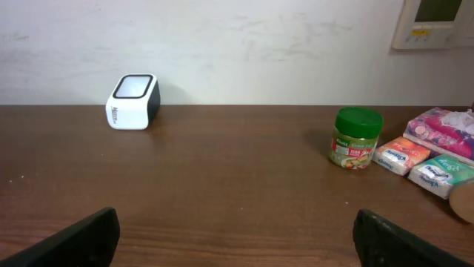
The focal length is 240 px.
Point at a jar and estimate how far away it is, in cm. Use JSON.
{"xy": [359, 121], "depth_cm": 35.3}
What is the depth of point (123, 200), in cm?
33.6
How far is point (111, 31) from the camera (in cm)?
55.2
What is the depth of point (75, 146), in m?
0.46
